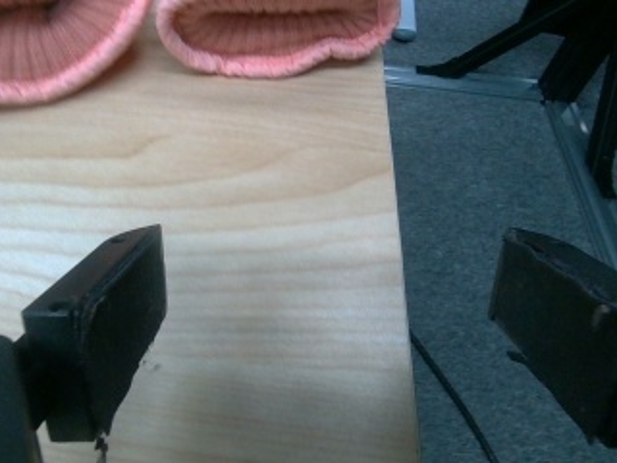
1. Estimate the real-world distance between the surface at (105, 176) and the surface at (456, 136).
1.061 meters
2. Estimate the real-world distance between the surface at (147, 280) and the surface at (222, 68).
0.128 meters
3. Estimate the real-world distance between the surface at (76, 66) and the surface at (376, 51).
0.136 meters
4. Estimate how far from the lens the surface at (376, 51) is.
0.207 meters
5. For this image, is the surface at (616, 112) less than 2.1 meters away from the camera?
yes
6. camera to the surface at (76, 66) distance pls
0.163 meters
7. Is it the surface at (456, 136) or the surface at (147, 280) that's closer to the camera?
the surface at (147, 280)
